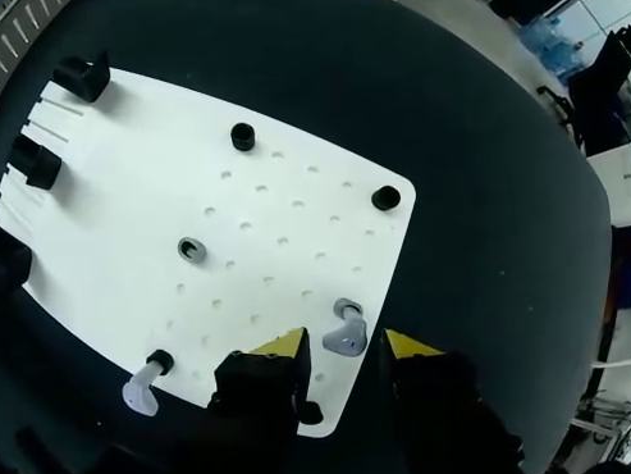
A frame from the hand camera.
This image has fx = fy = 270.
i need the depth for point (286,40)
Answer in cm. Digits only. 15.2
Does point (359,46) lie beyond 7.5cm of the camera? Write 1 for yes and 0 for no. 1
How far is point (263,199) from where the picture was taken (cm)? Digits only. 13.2
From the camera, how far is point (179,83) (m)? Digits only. 0.136
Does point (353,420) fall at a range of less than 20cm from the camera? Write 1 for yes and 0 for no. 1
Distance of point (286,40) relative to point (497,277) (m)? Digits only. 0.229
